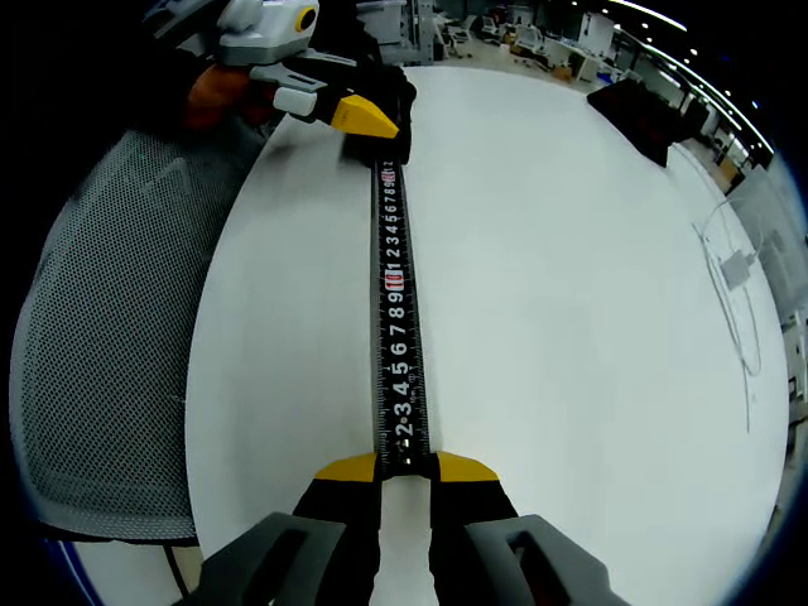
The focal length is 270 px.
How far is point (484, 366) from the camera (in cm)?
14.0
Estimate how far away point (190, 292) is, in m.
0.169
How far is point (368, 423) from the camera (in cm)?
13.3
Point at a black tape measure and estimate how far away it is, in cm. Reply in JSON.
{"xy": [402, 423], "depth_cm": 11.1}
